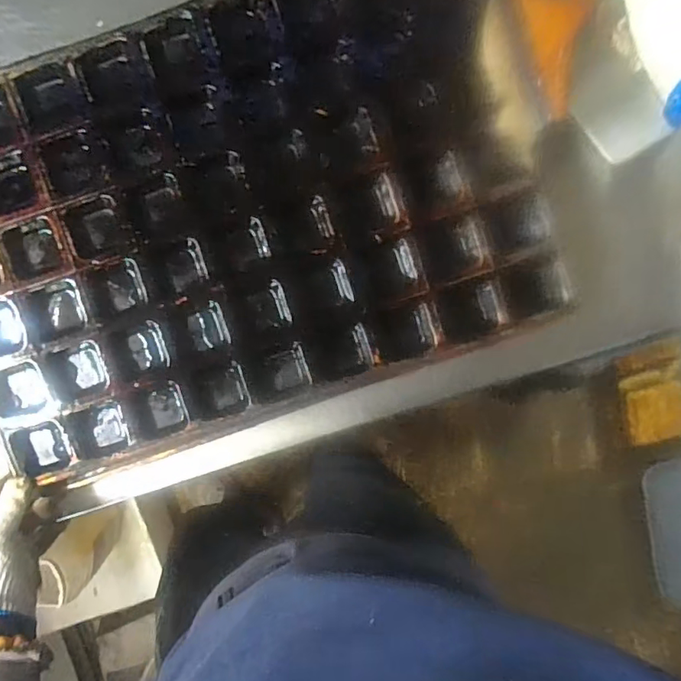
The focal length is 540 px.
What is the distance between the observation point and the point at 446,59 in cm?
54.8

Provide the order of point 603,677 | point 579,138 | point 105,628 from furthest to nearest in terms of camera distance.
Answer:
1. point 105,628
2. point 579,138
3. point 603,677

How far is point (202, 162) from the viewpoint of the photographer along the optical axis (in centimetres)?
52.8

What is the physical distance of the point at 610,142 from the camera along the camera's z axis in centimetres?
60.1

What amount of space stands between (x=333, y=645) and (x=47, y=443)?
388 millimetres

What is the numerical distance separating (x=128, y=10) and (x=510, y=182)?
0.51 metres

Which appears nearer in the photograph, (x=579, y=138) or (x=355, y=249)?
(x=355, y=249)

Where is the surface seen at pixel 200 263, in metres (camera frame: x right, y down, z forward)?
(-0.142, -0.076, 0.531)

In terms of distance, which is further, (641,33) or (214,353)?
(214,353)

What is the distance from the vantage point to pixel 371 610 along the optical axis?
12.78 inches

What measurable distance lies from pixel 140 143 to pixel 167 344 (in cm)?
19.8

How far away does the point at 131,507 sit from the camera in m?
1.12

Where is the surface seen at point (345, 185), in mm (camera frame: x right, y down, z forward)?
(1, -148, 539)

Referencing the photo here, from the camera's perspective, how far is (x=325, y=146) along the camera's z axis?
0.54 m

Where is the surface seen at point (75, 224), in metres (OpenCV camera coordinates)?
(-0.265, -0.115, 0.517)

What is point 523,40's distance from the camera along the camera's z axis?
491 millimetres

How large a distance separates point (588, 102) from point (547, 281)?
185mm

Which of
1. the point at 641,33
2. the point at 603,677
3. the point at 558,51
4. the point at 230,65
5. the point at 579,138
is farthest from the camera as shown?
the point at 579,138

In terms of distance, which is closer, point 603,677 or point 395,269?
point 603,677

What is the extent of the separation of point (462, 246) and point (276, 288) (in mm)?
185

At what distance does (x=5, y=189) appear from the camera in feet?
1.69

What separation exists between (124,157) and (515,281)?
0.41m

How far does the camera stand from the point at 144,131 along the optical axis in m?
0.52
